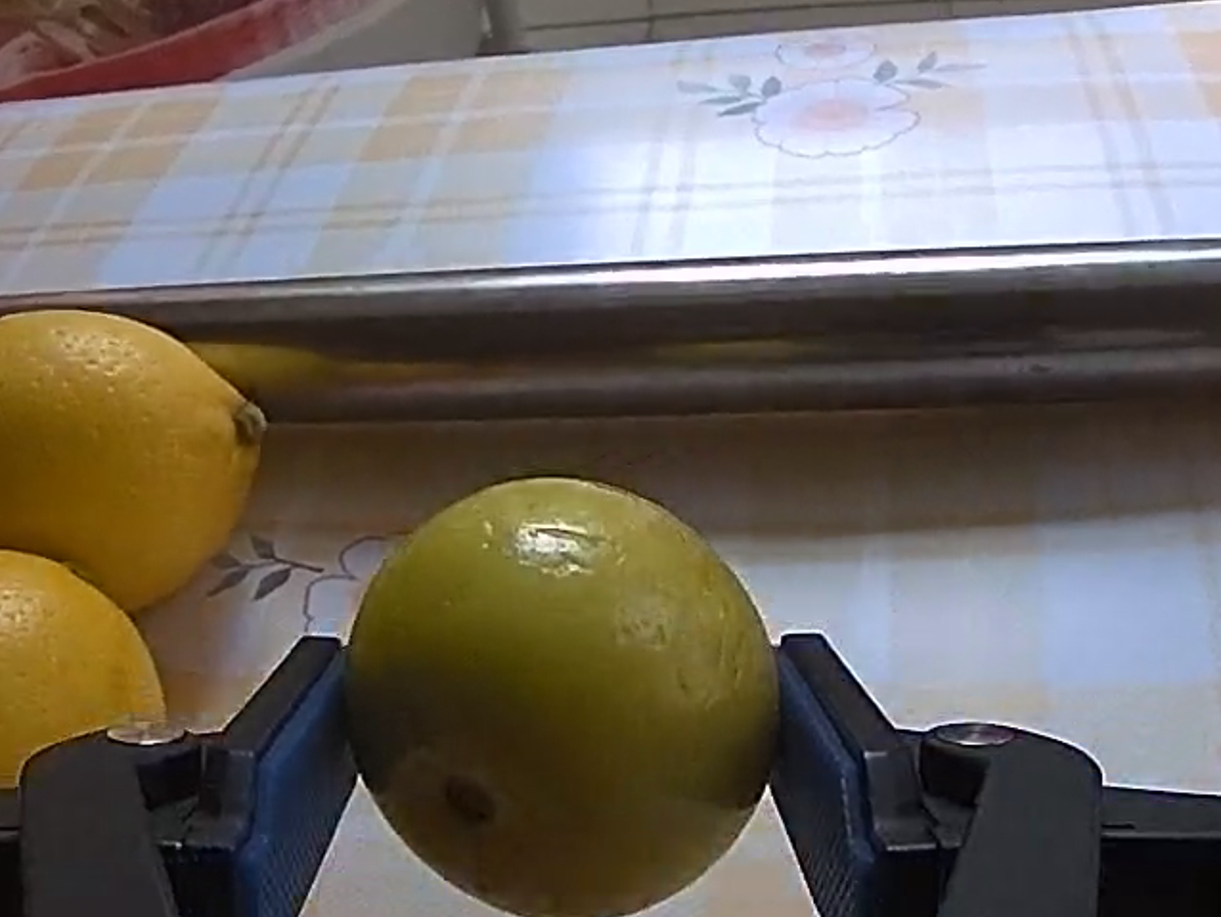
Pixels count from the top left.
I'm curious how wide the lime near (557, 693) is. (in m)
Looks like 0.040 m.
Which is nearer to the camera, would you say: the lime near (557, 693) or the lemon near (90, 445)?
The lime is the nearer one.
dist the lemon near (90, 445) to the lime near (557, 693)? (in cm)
Somewhere around 13.0 cm.
